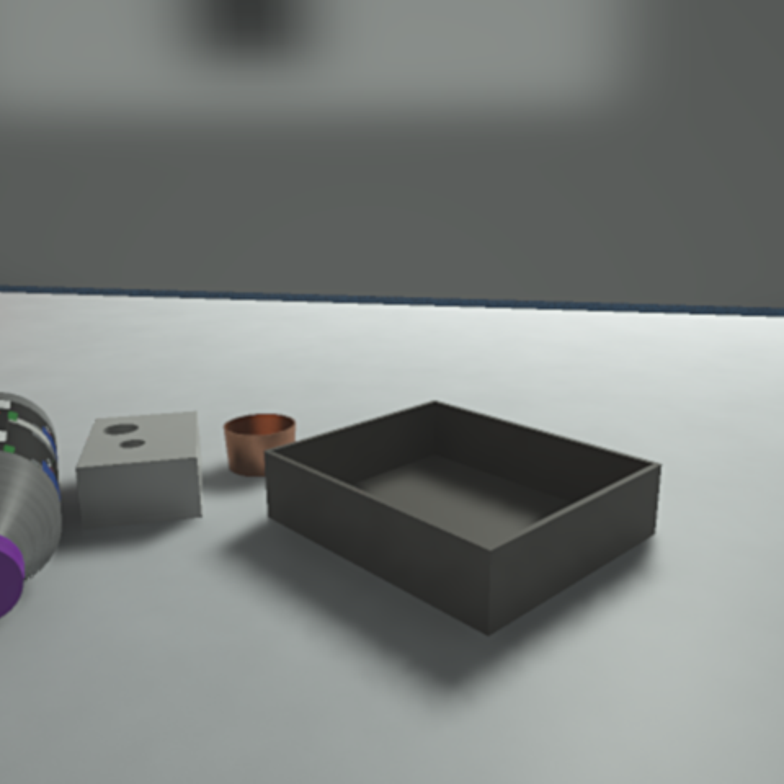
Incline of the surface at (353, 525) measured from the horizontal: 90°
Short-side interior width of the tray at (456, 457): 11.5 cm
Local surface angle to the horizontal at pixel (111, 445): 1°
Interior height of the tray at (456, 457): 3.3 cm
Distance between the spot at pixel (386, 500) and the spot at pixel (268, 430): 10.5 cm
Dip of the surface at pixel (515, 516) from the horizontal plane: 0°
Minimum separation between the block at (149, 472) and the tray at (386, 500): 3.3 cm
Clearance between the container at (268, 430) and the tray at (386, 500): 4.0 cm
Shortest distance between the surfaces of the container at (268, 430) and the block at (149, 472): 1.4 cm
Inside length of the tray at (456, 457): 13.7 cm
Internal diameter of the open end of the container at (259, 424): 3.9 cm
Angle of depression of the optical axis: 16°
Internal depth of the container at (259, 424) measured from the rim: 1.9 cm
